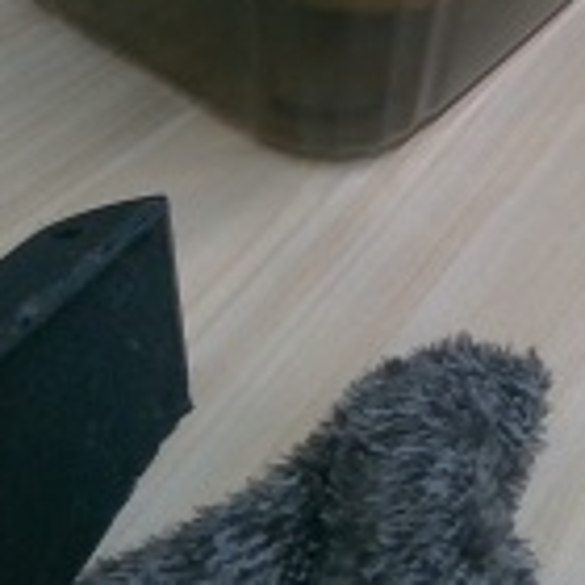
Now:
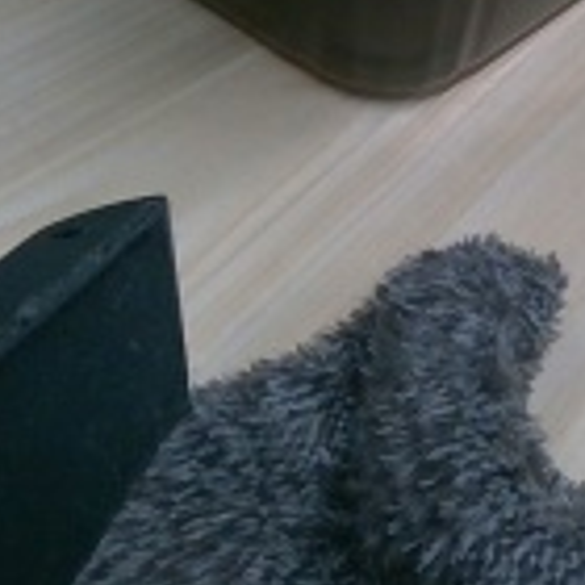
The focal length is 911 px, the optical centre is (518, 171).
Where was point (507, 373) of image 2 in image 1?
[490, 522]
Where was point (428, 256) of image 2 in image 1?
[392, 369]
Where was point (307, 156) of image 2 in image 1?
[251, 235]
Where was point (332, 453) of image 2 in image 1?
out of view
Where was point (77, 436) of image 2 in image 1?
on the gripper
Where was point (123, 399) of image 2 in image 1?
on the gripper
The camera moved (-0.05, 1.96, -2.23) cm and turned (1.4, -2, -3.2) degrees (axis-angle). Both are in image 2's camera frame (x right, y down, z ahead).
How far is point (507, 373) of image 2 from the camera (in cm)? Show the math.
Same point in image 1: (490, 522)
Lens distortion: small
Without the rotation = (490, 522) rotated by (-1.4, 2, 3.2) degrees = (501, 546)
Disparity in y = 546 - 373 = 173 px
Pixels from centre = 546 - 171 = 375 px
Depth = (focal length * move down - pixels from centre * move ahead) / disparity = (911 * 1.96 - 375 * (-2.23)) / 173 = (1785.56 - (-836.25)) / 173 = 2621.81 / 173 = 15.2 cm
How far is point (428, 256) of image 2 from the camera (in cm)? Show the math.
Same point in image 1: (392, 369)
Lens distortion: small
Without the rotation = (392, 369) rotated by (-1.4, 2, 3.2) degrees = (412, 385)
Disparity in y = 385 - 256 = 129 px
Pixels from centre = 385 - 171 = 214 px
Depth = (focal length * move down - pixels from centre * move ahead) / disparity = (911 * 1.96 - 214 * (-2.23)) / 129 = (1785.56 - (-477.22)) / 129 = 2262.78 / 129 = 17.5 cm
